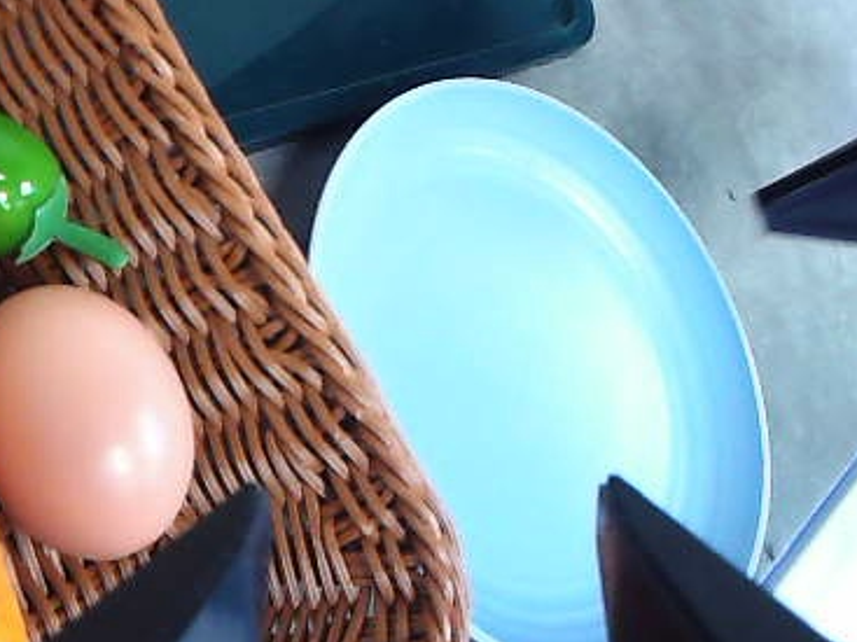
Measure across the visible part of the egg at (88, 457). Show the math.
True size ≈ 6.0 cm
Endpoints: (32, 287), (122, 557)
Size in the image = √((122 − 32)² + (557 − 287)²) = 285 px
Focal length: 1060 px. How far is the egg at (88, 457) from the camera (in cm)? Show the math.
Distance = focal length × true size / size in the image = 1060 × 6.0 / 285 = 22.3 cm
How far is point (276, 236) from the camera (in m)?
0.25
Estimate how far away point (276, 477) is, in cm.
25.0
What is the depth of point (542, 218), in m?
0.41
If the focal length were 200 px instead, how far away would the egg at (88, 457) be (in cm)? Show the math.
Distance = focal length × true size / size in the image = 200 × 6.0 / 285 = 4.2 cm
